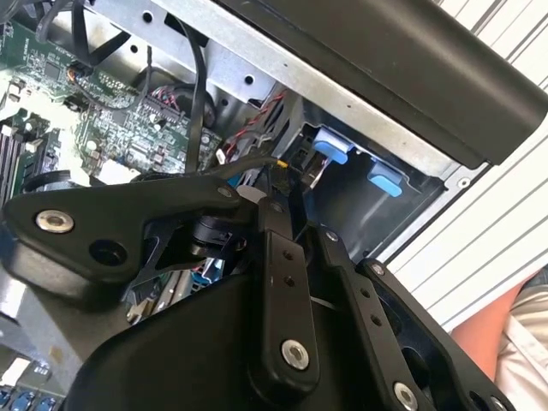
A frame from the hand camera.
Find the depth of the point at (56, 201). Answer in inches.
2.8 inches
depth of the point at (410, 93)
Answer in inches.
4.8 inches
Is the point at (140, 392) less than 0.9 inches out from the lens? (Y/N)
N
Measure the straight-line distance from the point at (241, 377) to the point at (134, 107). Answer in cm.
27.0 centimetres
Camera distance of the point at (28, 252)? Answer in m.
0.060 metres
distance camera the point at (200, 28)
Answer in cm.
11.5 centimetres
